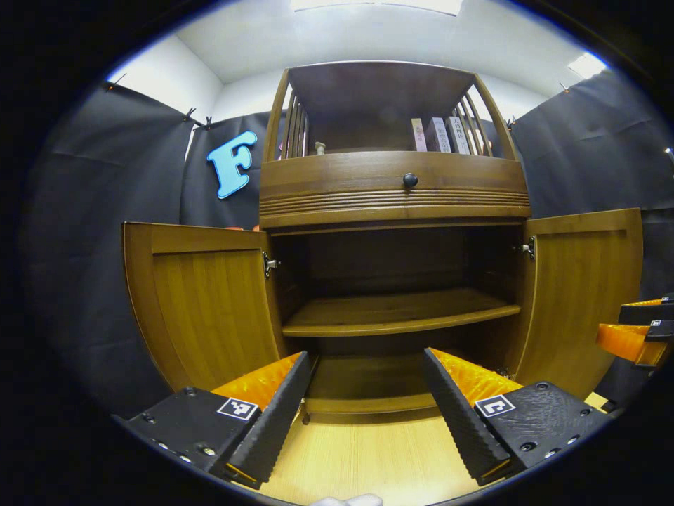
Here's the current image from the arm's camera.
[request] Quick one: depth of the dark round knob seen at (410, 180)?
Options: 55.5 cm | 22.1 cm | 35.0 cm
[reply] 35.0 cm
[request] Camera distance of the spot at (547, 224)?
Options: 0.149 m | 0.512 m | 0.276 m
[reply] 0.276 m
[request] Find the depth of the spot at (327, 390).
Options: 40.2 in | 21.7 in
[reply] 21.7 in
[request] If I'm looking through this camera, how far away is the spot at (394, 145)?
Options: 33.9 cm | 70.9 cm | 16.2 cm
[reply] 70.9 cm
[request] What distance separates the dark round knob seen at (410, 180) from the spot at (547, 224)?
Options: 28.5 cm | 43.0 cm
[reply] 28.5 cm
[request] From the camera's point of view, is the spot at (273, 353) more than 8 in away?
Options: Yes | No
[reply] Yes
